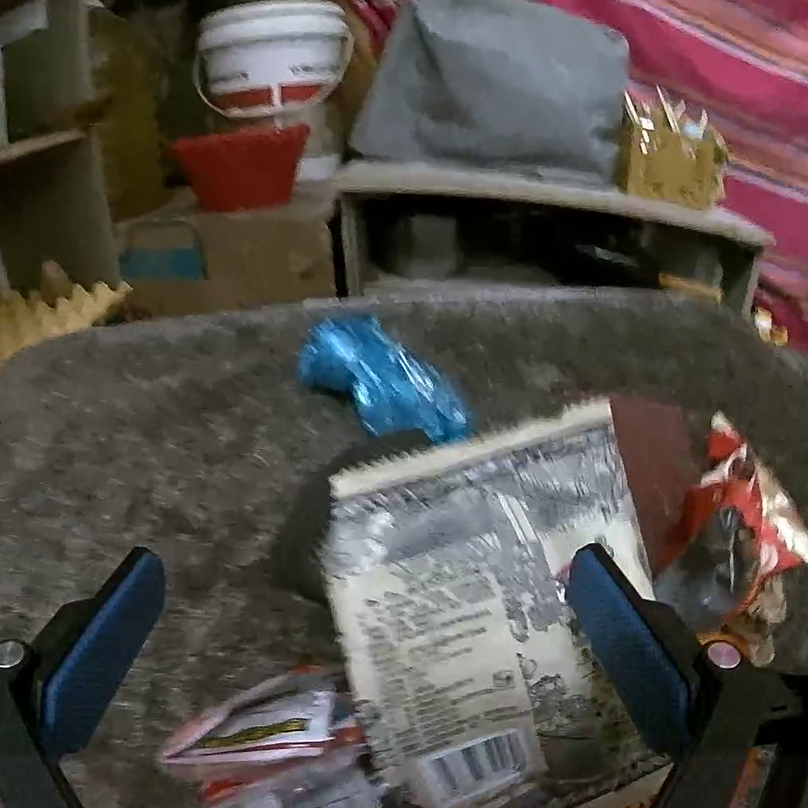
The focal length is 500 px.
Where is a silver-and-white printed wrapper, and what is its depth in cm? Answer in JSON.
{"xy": [467, 600], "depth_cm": 12.8}
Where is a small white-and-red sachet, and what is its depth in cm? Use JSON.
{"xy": [274, 754], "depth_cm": 11.9}
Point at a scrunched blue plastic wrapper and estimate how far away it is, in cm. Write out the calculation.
Pixel: (381, 383)
Endpoints: (360, 421), (412, 352)
Apparent size = sqrt((412 - 360)^2 + (421 - 352)^2) = 86 px
Physical size: about 5.1 cm
Depth = focal length * physical size / apparent size = 500 * 5.1 / 86 = 29.7 cm
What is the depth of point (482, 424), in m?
0.298
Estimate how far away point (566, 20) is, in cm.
57.5
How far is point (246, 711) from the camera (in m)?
0.134
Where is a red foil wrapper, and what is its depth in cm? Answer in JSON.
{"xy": [741, 511], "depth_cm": 11.4}
